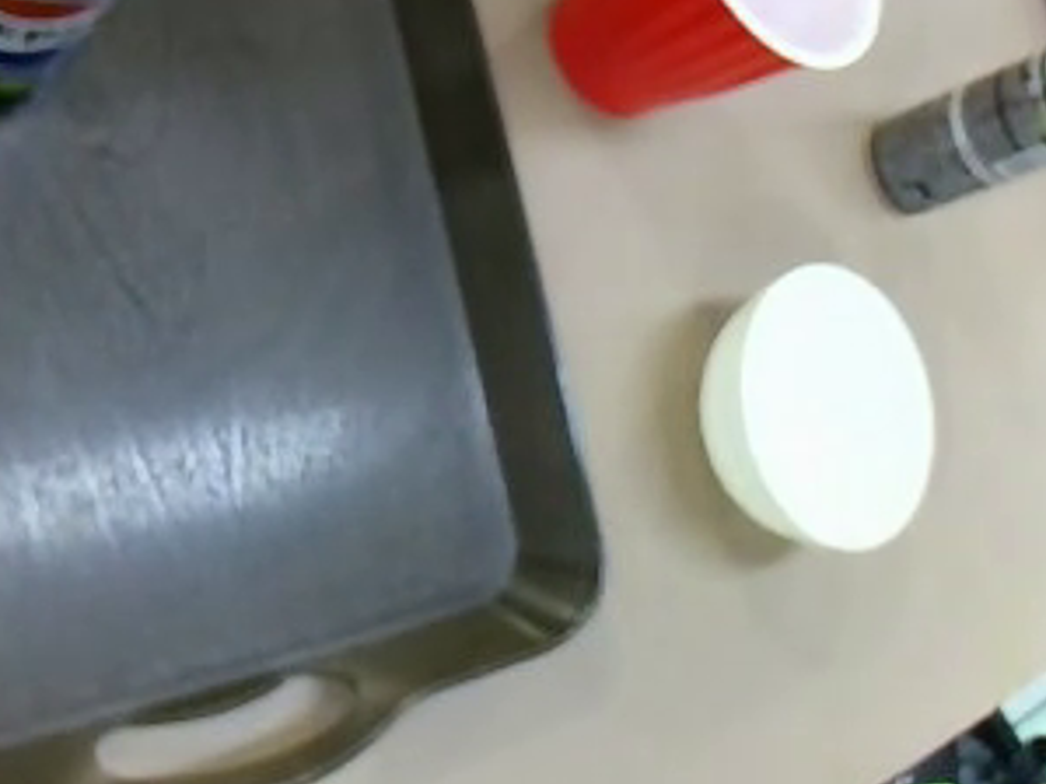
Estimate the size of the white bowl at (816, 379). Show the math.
Real size ~ 11.6 cm
Edge pixels: (816, 264), (816, 544)
Size in the image = 544 - 264 = 280 px
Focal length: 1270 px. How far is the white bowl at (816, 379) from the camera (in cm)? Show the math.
Depth = focal length * real size / size in the image = 1270 * 11.6 / 280 = 52.6 cm
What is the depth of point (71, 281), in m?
0.380
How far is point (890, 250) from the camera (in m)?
0.615
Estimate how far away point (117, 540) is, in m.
0.375
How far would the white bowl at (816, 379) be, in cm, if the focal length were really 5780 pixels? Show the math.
Depth = focal length * real size / size in the image = 5780 * 11.6 / 280 = 239.5 cm
